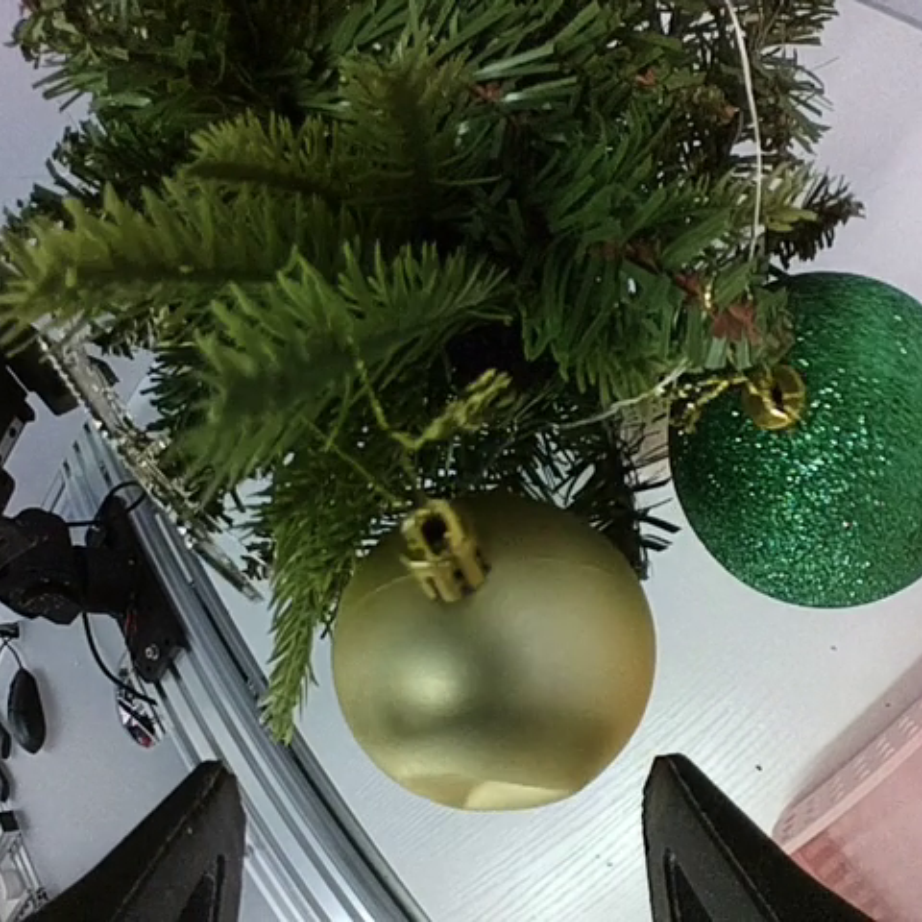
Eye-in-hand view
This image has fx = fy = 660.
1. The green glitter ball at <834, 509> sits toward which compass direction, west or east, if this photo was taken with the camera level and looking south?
west
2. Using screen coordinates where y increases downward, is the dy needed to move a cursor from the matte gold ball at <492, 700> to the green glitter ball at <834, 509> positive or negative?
negative
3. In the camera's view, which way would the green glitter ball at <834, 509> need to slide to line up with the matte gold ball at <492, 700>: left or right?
left
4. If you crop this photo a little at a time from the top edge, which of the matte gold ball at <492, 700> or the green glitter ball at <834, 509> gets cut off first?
the green glitter ball
